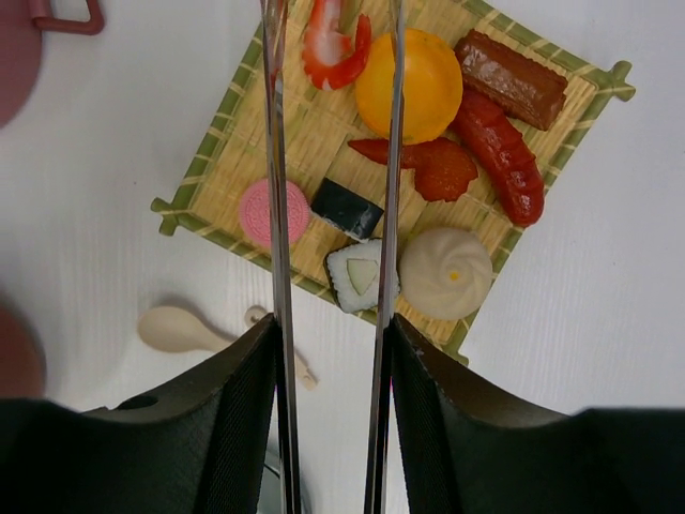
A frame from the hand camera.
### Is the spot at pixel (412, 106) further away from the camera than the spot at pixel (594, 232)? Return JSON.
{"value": false}

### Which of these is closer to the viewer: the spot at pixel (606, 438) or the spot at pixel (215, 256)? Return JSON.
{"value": "spot at pixel (606, 438)"}

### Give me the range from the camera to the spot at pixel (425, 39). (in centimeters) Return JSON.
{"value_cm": 23.7}

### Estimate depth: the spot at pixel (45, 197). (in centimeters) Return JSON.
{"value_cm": 27.1}

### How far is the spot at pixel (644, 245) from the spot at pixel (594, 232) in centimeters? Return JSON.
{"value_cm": 4.0}

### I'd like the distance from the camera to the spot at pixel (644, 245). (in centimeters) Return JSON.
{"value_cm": 30.0}

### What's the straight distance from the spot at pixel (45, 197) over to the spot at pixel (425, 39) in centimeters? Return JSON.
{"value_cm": 25.8}

